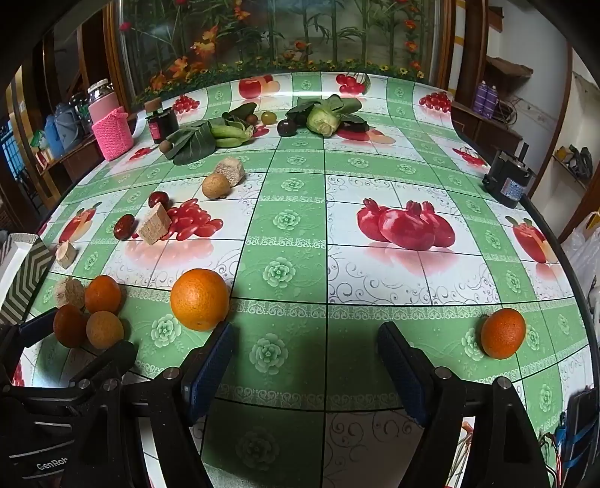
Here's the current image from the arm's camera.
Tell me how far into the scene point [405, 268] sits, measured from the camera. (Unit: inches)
From the viewpoint of this photo, point [405, 268] is 5.8 in away.

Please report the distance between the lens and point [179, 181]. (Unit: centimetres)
The distance between the lens and point [179, 181] is 22.4 cm.

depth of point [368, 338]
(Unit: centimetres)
The estimated depth of point [368, 338] from the camera is 11.9 cm.

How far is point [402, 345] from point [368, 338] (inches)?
Straight-line distance, point [402, 345] to point [368, 338]: 1.2 in.

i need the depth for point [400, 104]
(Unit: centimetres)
Measured from the camera, point [400, 104] is 36.3 cm away.

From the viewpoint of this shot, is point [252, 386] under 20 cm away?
yes

